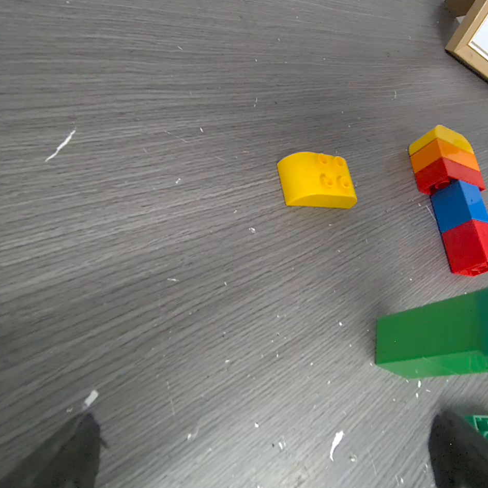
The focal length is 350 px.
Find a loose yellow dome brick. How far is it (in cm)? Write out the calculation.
Pixel: (316, 179)
Edge pixels: (279, 178), (352, 181)
Size in the image = sqrt((352 - 279)^2 + (181 - 178)^2) = 73 px
Real size ≈ 5.3 cm
Distance from the camera = focal length * real size / size in the image = 350 * 5.3 / 73 = 25.4 cm
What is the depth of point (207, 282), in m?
0.191
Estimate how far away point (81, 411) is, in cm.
14.2
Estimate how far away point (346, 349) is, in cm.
22.3
